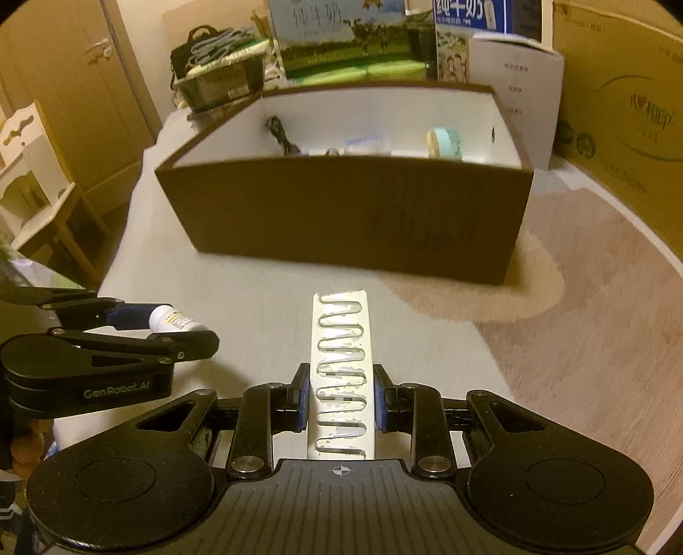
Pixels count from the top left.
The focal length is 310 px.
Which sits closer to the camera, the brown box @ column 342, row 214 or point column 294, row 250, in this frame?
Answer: The brown box @ column 342, row 214.
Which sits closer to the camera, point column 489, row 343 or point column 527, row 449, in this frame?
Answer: Point column 527, row 449.
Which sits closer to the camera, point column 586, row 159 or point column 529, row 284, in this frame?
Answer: Point column 529, row 284.
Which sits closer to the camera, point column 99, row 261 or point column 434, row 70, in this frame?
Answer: Point column 434, row 70.
